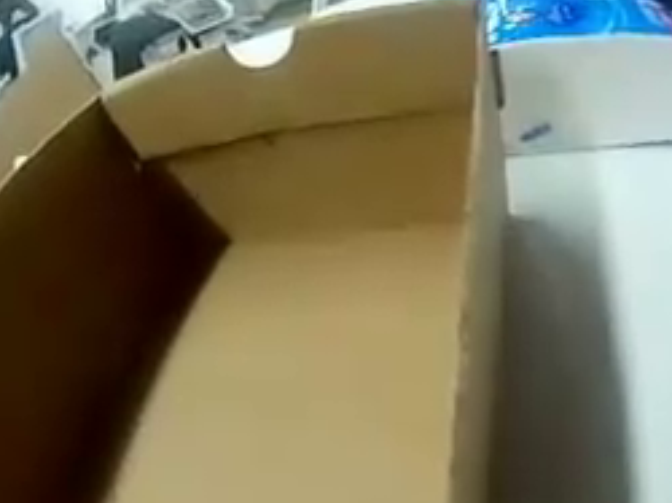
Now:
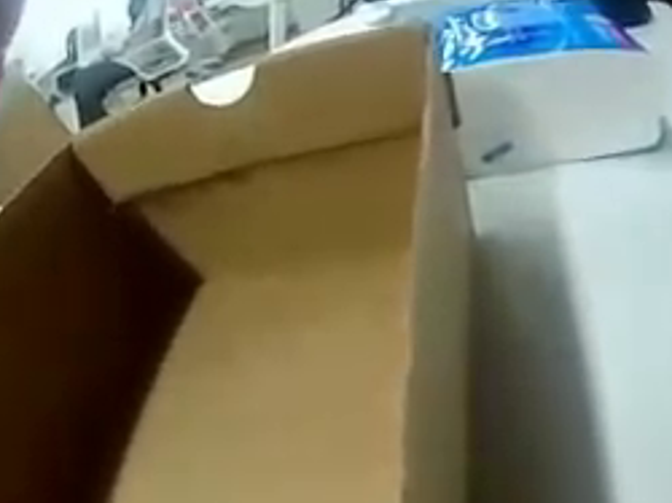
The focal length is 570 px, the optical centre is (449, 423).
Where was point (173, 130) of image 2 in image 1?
[207, 89]
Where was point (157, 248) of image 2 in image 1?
[184, 210]
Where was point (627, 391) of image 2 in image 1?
[657, 387]
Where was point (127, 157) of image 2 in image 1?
[158, 114]
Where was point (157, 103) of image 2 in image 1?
[192, 60]
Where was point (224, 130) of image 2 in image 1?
[261, 93]
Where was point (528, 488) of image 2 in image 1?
[551, 479]
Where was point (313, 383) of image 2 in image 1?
[340, 357]
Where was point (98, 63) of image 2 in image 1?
[138, 16]
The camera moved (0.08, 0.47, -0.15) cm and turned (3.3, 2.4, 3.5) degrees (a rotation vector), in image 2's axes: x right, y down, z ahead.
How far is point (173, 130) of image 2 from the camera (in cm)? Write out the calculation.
In image 1: (207, 89)
Lens distortion: too large to triangulate
Estimated depth ≈ 18.0 cm
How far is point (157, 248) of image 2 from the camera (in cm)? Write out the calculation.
In image 1: (184, 210)
Lens distortion: too large to triangulate
Estimated depth ≈ 22.0 cm
